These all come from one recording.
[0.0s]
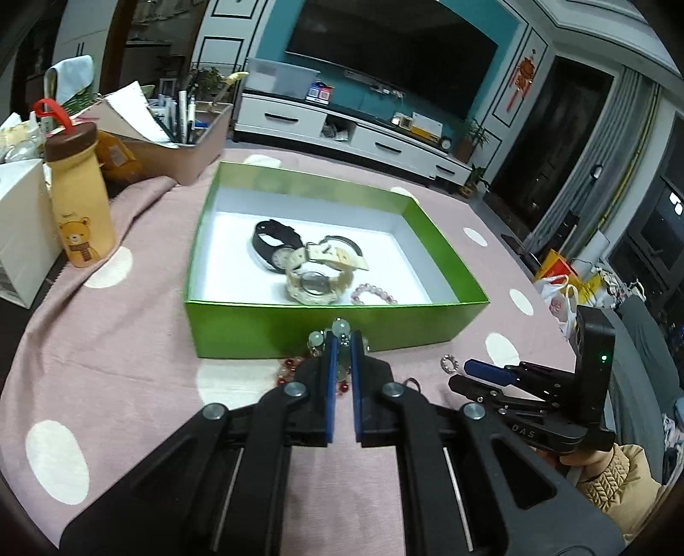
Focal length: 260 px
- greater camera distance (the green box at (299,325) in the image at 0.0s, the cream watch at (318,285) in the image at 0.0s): the cream watch
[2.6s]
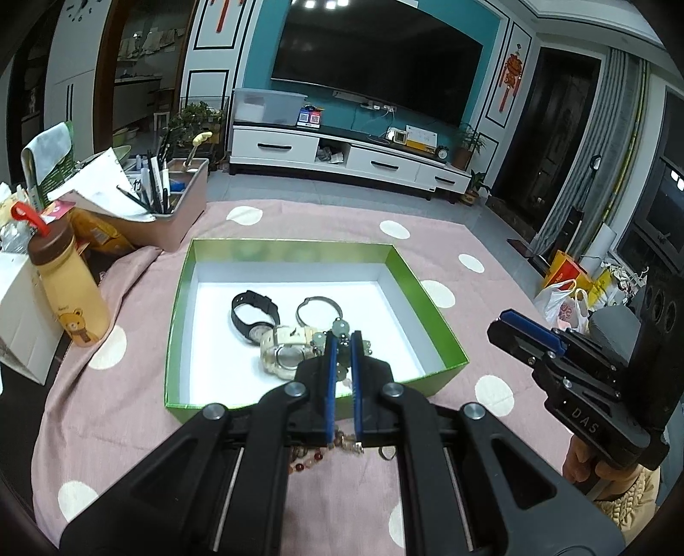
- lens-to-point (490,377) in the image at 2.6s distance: 312 mm
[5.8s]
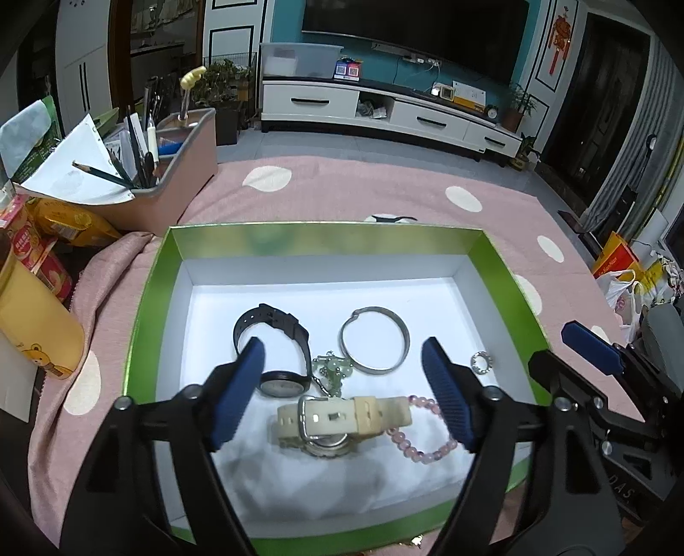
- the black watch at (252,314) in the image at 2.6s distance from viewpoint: 308 mm
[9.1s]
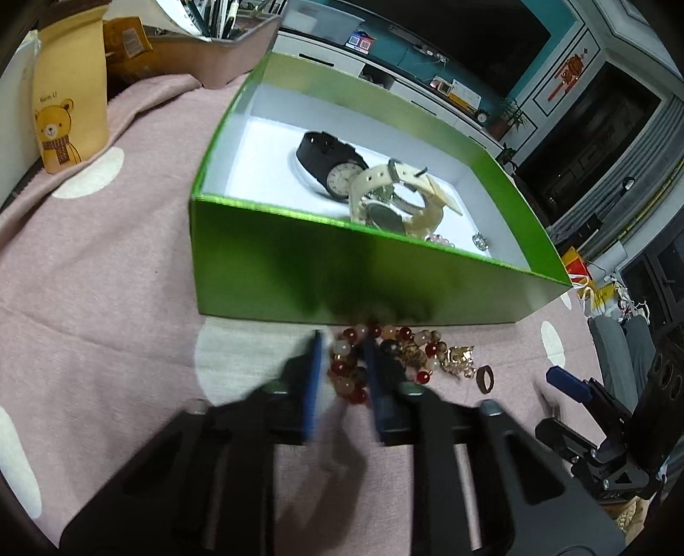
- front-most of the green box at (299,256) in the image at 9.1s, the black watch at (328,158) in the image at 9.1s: the green box
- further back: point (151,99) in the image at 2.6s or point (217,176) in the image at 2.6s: point (151,99) in the image at 2.6s
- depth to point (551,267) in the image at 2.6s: 1282 mm
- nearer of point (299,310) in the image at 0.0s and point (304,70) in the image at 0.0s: point (299,310) in the image at 0.0s
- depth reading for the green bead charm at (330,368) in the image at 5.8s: 188 mm
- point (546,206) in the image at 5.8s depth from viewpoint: 1608 mm
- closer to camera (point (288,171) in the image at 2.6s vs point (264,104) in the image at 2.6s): point (264,104) in the image at 2.6s
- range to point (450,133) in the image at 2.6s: 2082 mm
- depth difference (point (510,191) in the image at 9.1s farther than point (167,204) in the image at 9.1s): 108 mm
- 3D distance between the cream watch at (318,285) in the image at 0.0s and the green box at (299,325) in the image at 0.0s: 86 mm
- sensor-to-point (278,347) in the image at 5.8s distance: 197 mm
